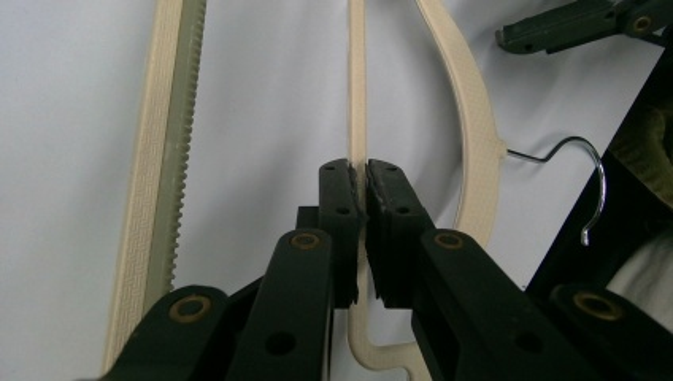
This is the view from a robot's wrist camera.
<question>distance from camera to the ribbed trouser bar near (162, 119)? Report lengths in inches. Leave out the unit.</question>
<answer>3.5</answer>
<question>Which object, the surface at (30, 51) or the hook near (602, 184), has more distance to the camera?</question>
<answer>hook near (602, 184)</answer>
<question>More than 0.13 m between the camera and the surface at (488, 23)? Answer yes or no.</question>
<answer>Yes</answer>
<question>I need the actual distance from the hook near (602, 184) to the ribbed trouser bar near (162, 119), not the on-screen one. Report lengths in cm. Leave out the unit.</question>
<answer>21.1</answer>
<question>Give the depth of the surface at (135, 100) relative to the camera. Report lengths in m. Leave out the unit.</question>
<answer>0.131</answer>
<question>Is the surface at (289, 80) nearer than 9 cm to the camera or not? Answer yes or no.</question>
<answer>No</answer>
